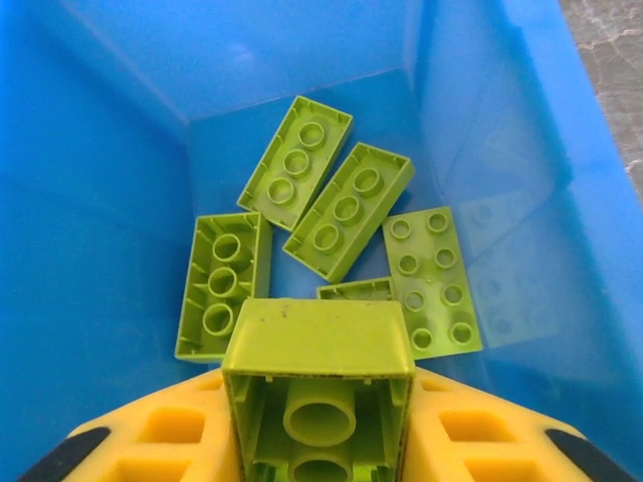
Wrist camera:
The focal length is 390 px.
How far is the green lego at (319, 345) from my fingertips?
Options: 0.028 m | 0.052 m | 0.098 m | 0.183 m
0.028 m
